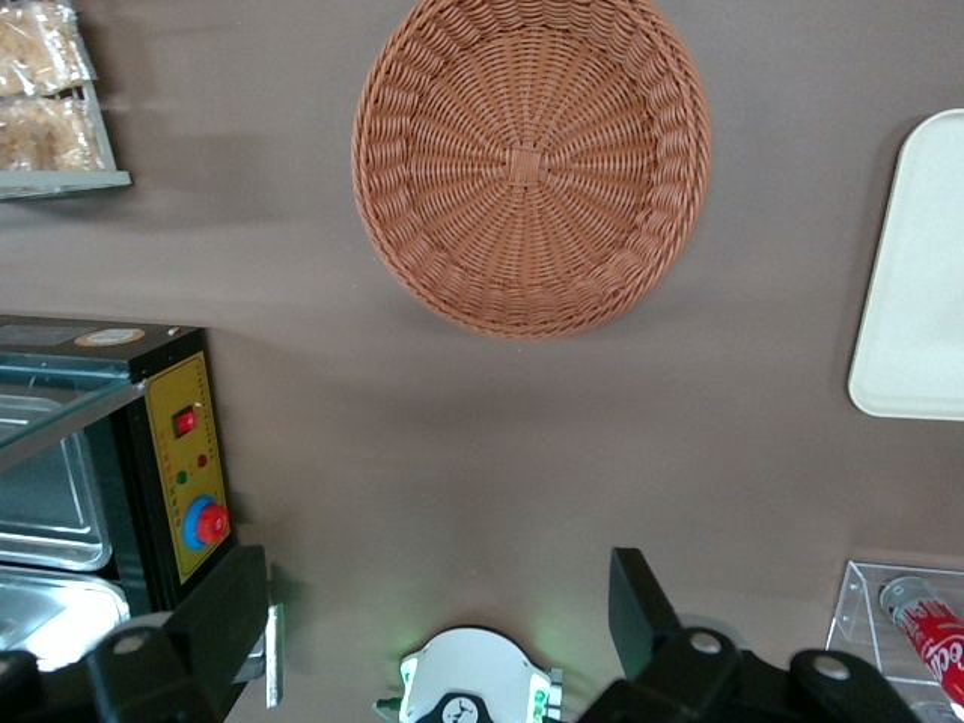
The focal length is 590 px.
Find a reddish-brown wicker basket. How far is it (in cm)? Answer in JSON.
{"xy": [530, 143], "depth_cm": 51.2}
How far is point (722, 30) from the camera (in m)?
0.471
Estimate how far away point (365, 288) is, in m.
0.588
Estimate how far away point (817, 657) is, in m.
0.099
